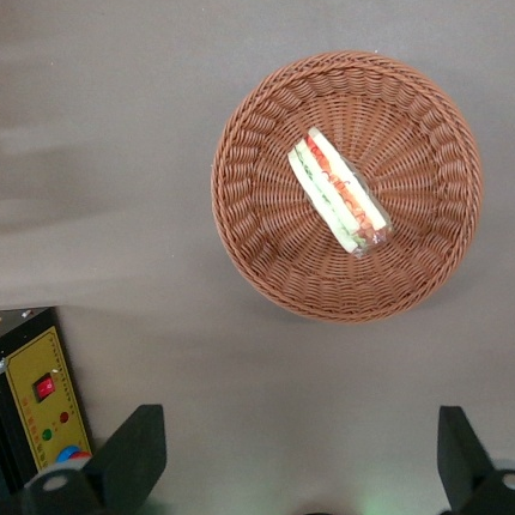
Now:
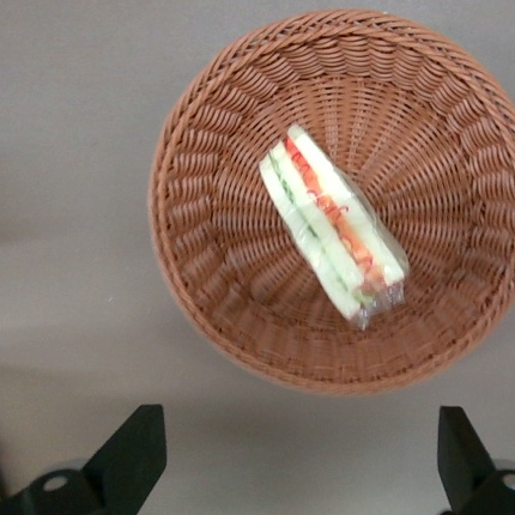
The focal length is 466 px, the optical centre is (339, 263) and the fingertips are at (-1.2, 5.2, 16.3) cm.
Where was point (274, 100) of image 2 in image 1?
[298, 110]
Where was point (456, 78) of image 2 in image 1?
[423, 96]
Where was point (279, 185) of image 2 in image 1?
[302, 168]
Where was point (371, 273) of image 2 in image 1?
[364, 222]
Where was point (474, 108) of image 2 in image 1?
[436, 117]
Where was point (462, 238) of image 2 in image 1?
[432, 210]
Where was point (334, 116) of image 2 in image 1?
[340, 122]
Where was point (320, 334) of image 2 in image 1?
[328, 282]
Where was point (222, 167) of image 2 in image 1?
[260, 157]
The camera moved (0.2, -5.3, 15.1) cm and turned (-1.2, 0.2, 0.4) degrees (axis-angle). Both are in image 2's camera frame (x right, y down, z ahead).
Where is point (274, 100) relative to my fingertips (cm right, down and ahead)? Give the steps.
In image 1: (298, 110)
Lens distortion: small
Without the rotation = (298, 110) rotated by (1.2, -0.2, -0.4) degrees = (295, 99)
Disparity in x = 295 - 274 = 21 px
Pixels from centre = 295 - 339 = -44 px
Depth = (focal length × move right - pixels from centre × move ahead) / disparity = (466 × 0.2 - (-44) × 15.1) / 21 = (93.2 - (-664.4)) / 21 = 757.6 / 21 = 36.1 cm
Right of the camera = (x - centre x) × depth / focal length = (274 - 339) × 36.1 / 466 = -5.0 cm
Down from the camera = (y - centre y) × depth / focal length = (100 - 263) × 36.1 / 466 = -12.6 cm
Offset = (right, down, depth) - fingertips = (-5.0, -12.6, 36.1) - (-1.2, 5.2, 16.3) = (-3.8, -17.8, 19.8) cm
If I closed now, would that point be between the fingertips? no
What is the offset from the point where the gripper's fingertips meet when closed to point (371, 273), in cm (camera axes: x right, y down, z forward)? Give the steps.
In image 1: (364, 222)
Lens distortion: small
Without the rotation = (364, 222) rotated by (1.2, -0.2, -0.4) degrees = (362, 212)
Disparity in y = 212 - 273 = -61 px
Pixels from centre = 212 - 263 = -51 px
Depth = (focal length × move down - pixels from centre × move ahead) / disparity = (466 × (-5.3) - (-51) × 15.1) / (-61) = (-2469.8 - (-770.1)) / (-61) = -1699.7 / (-61) = 27.9 cm
Right of the camera = (x - centre x) × depth / focal length = (371 - 339) × 27.9 / 466 = 1.9 cm
Down from the camera = (y - centre y) × depth / focal length = (273 - 263) × 27.9 / 466 = 0.6 cm
Offset = (right, down, depth) - fingertips = (1.9, 0.6, 27.9) - (-1.2, 5.2, 16.3) = (3.1, -4.6, 11.6) cm
If I closed now, would that point be between the fingertips? no
